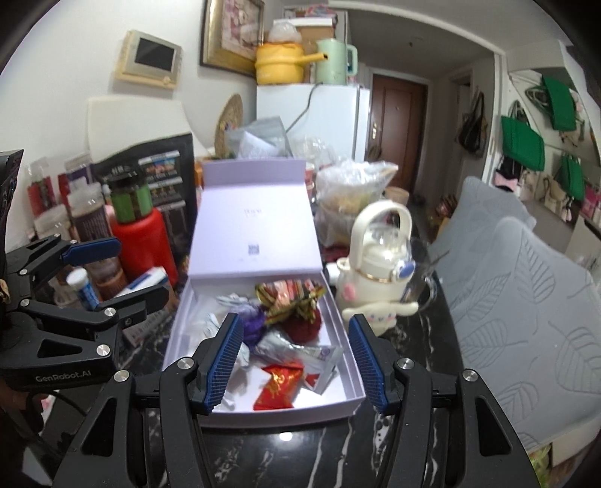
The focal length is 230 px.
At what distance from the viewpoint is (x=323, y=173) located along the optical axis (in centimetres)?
46.9

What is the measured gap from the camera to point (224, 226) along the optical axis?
0.407 meters

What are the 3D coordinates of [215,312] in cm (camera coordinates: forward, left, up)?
(30.6, 11.3, -7.9)

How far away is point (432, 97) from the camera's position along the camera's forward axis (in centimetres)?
244.9

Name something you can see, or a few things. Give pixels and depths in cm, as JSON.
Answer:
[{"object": "silver packet", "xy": [297, 351], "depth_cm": 26.0}, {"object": "open lilac box", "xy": [348, 379], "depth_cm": 24.6}, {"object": "red packet", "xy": [280, 382], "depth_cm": 23.0}, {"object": "white character kettle", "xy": [379, 278], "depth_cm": 26.2}, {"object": "red canister", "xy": [142, 240], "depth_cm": 31.4}, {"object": "small blue-white carton", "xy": [144, 281], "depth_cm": 29.9}]

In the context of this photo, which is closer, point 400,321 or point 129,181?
point 129,181

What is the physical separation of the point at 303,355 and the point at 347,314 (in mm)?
72

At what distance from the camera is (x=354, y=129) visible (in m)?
0.872

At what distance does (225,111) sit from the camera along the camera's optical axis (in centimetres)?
55.1

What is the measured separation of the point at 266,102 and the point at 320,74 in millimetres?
282

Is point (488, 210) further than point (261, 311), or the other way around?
point (488, 210)

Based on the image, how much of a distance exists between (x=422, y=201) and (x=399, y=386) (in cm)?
359.0

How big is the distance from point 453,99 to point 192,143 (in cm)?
320.7

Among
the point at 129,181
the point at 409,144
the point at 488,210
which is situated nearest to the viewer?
the point at 129,181

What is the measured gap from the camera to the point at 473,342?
329mm

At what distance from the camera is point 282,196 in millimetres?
458

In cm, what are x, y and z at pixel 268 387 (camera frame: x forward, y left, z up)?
(23.0, 3.1, -14.8)

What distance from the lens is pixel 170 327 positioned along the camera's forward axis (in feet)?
1.077
